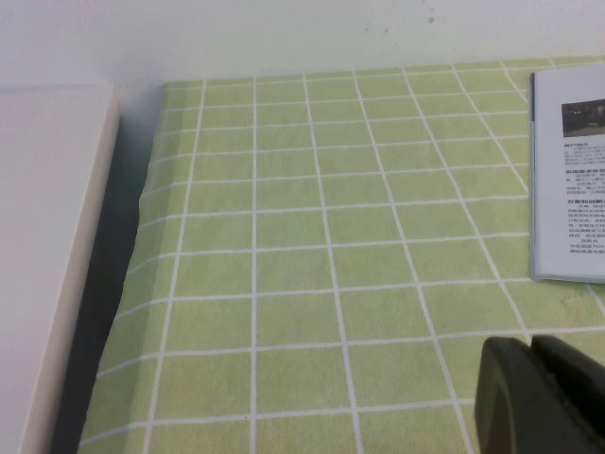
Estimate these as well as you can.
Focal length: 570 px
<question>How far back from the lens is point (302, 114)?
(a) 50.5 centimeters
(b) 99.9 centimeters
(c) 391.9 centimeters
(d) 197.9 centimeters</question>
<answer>a</answer>
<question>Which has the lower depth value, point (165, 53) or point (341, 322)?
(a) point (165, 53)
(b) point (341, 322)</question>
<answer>b</answer>
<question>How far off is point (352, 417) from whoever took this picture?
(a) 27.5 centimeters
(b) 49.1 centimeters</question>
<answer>a</answer>
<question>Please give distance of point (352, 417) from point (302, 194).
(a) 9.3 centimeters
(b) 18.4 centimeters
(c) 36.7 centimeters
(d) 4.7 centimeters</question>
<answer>b</answer>
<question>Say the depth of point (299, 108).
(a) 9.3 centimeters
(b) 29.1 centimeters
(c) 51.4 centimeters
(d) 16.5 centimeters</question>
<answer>c</answer>
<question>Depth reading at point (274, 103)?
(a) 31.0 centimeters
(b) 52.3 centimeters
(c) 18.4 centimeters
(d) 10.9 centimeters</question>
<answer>b</answer>
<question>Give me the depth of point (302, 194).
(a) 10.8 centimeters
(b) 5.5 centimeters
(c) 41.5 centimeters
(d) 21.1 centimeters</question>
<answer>c</answer>
